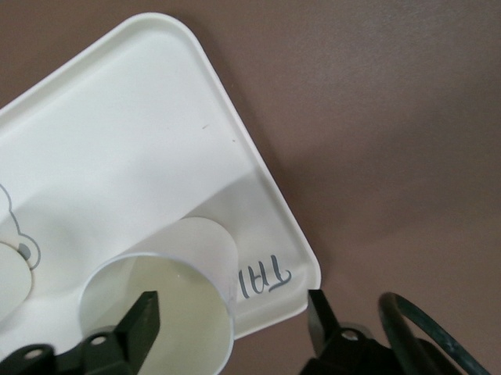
**Question:** Robot self-check: advance 0.02m in gripper direction; still short of the cup at pixel (168, 301)? Return a boolean.
**Answer:** true

**Question:** Tell me the sideways offset of the cup at pixel (168, 301) relative to the end effector.
**Answer:** Something like 0.044m left.

**Question:** In the camera's picture, would you move the gripper up or down to point at the cup at pixel (168, 301)?
**Answer:** Go down to aim at the cup at pixel (168, 301).

